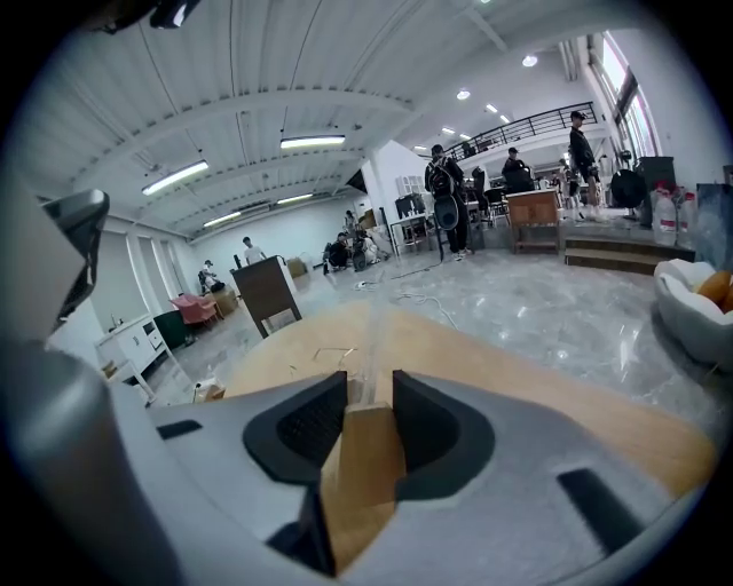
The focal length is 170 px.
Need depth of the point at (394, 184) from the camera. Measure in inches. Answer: Around 175.4 in
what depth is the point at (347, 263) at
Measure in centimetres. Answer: Around 456.2 cm
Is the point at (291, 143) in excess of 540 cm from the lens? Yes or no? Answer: No
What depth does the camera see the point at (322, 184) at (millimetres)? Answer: Around 4933 mm
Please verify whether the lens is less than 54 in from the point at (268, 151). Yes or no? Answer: No
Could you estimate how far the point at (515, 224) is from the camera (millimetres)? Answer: Around 1702 mm
